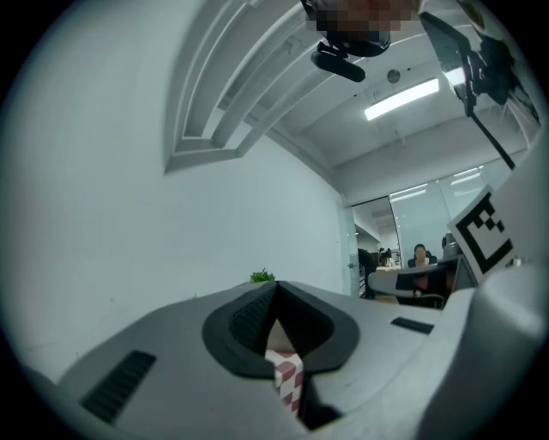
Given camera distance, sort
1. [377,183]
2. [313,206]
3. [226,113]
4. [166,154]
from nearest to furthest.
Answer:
[166,154] < [226,113] < [313,206] < [377,183]

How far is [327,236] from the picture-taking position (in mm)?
1702

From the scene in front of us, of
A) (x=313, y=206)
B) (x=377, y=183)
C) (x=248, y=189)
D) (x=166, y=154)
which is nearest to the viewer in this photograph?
(x=166, y=154)

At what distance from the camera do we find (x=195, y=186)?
0.758 m

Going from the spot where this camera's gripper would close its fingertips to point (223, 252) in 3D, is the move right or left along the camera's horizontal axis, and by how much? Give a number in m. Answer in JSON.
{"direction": "left", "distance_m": 0.339}

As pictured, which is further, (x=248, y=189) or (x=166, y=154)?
(x=248, y=189)

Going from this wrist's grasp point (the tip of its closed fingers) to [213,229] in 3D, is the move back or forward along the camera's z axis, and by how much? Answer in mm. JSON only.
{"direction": "forward", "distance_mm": 678}

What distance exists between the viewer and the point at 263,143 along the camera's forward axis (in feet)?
4.237

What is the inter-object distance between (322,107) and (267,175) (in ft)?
4.837

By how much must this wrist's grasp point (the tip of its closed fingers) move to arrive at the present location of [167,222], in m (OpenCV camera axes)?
(-0.615, -0.051, 0.506)

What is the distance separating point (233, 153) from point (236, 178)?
0.247m

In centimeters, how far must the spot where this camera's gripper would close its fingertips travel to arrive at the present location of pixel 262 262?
90.6

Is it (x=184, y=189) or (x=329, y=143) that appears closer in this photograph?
(x=184, y=189)

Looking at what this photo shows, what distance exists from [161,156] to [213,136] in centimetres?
48.1

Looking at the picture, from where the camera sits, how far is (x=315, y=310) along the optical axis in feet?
0.217

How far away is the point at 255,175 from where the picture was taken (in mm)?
1113

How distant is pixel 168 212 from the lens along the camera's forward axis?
62.6cm

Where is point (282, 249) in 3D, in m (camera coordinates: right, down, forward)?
(0.075, 0.250, 1.133)

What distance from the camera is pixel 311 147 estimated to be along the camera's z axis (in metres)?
2.321

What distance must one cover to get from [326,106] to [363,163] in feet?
5.036

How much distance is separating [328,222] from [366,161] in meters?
1.813

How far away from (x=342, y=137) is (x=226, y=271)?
2.829m

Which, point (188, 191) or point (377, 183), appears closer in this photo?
point (188, 191)

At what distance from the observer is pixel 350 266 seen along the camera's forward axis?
1.892 meters

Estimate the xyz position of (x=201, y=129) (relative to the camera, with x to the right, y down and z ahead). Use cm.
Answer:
(-54.3, -68.7, 76.6)

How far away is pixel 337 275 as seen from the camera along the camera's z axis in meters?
1.679

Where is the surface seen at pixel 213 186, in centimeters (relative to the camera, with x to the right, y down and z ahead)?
(-42.8, -25.0, 84.1)
